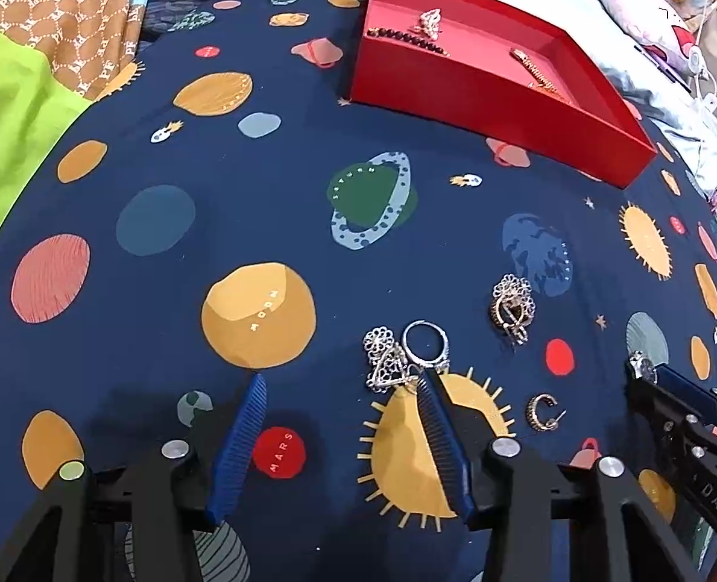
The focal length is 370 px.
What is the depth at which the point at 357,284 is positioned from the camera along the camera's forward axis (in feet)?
0.53

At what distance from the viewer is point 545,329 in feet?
0.57

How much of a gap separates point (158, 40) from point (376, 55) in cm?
20.9

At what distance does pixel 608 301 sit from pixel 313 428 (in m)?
0.19

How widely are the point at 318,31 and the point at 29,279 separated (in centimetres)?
29.3

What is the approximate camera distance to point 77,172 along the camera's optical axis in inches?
6.21

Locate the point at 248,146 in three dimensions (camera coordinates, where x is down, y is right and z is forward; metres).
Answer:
(-0.079, -0.060, 0.186)

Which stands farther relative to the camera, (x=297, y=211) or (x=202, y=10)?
(x=202, y=10)

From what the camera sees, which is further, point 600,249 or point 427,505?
point 600,249

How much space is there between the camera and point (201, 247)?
0.504 ft

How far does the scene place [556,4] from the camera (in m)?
0.47

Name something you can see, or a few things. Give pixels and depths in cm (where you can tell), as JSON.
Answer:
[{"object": "dark bead bracelet", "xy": [409, 36]}, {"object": "red tray", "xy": [490, 111], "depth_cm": 21.2}, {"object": "gold hoop", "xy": [543, 411]}, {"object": "filigree earring", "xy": [388, 362], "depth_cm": 14.8}, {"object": "silver ring", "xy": [427, 343]}]

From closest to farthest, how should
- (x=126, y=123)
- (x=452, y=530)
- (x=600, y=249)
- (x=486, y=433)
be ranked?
(x=486, y=433) → (x=452, y=530) → (x=126, y=123) → (x=600, y=249)

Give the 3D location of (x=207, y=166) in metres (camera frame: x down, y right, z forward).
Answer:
(-0.065, -0.079, 0.175)

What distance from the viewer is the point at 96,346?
0.406 ft

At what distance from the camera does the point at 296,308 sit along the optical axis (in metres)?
0.15

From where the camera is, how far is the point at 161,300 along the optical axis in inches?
5.47

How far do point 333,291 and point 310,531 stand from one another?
97mm
